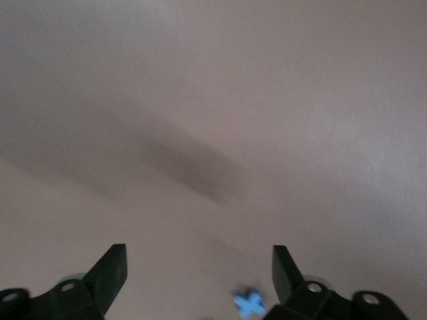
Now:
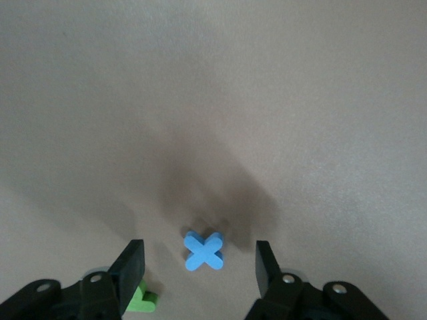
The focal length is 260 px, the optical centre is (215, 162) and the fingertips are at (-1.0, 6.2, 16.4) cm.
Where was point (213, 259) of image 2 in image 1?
[257, 308]
